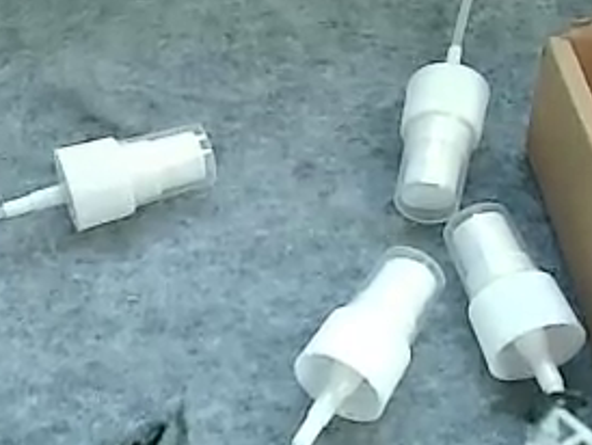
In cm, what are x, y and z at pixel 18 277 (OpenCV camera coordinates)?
(-7.5, 1.5, 25.7)

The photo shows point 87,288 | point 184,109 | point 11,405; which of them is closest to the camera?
point 11,405

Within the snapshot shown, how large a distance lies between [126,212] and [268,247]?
40 mm

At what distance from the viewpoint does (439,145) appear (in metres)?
0.264

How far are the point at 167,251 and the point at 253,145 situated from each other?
4.5 cm

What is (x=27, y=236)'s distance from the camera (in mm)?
266

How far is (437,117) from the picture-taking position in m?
0.268

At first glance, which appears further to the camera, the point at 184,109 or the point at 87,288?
the point at 184,109

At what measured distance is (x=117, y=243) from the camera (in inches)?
10.40

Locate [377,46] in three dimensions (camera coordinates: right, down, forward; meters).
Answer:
(0.025, -0.055, 0.313)

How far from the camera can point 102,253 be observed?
0.262 m

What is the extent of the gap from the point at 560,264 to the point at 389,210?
46mm

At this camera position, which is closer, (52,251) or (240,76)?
(52,251)

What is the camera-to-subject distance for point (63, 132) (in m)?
0.290

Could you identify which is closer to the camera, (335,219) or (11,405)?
(11,405)

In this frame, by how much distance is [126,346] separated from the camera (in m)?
0.243

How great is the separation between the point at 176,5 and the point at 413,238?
0.120 metres

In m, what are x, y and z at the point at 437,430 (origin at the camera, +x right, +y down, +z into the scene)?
(0.033, 0.049, 0.230)

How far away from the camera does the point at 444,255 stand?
0.858 feet

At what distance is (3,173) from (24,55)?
0.050 m

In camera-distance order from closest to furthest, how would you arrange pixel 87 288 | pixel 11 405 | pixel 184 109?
pixel 11 405 → pixel 87 288 → pixel 184 109

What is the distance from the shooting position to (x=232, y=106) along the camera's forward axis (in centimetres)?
29.6

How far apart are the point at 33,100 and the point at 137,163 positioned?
0.059 m
